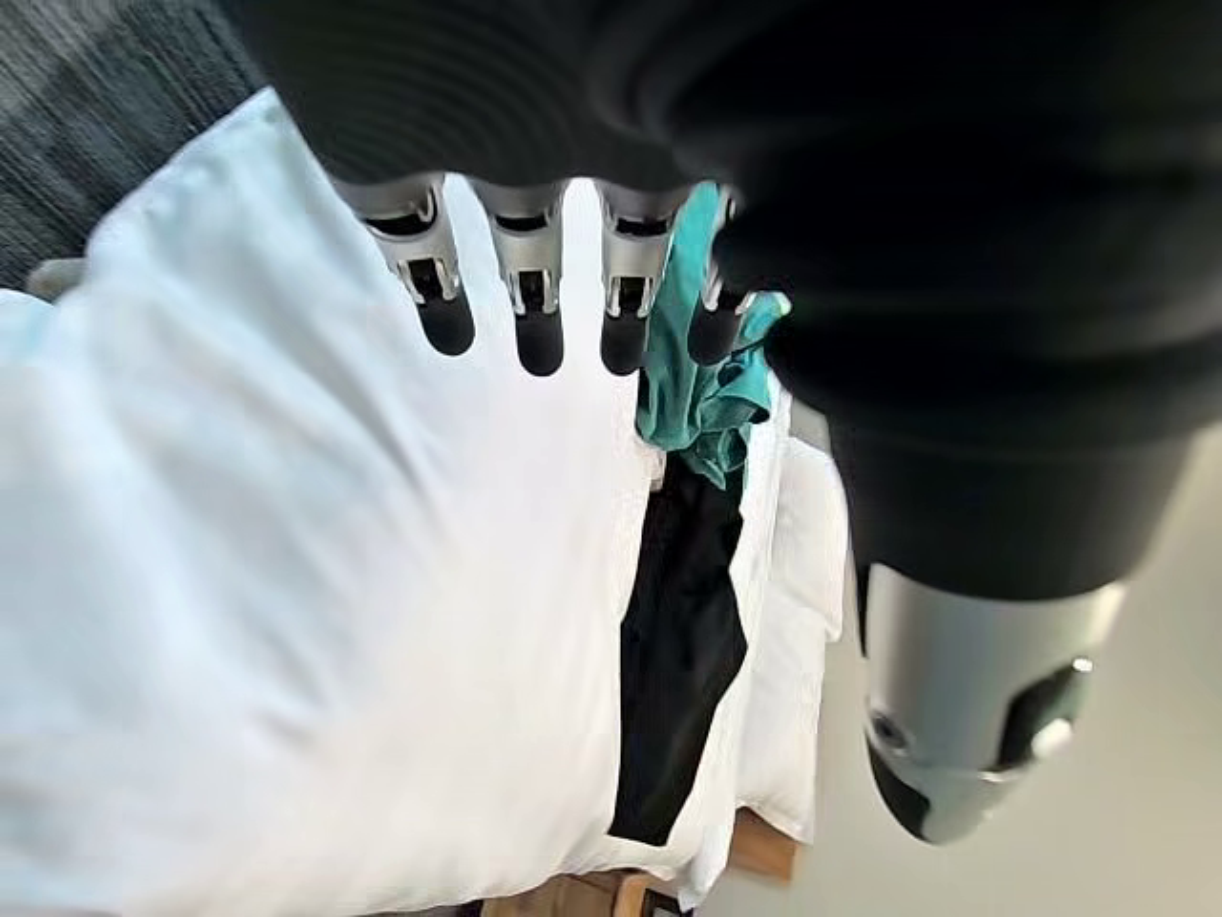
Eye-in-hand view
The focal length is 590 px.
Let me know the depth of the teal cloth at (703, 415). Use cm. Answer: 46.3cm from the camera.
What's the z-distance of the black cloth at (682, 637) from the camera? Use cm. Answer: Estimated at 47.5cm.
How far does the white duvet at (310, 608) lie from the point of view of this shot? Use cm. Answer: Depth: 23.6cm.
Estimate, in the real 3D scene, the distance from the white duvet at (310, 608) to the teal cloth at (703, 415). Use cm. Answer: 31.3cm or so.
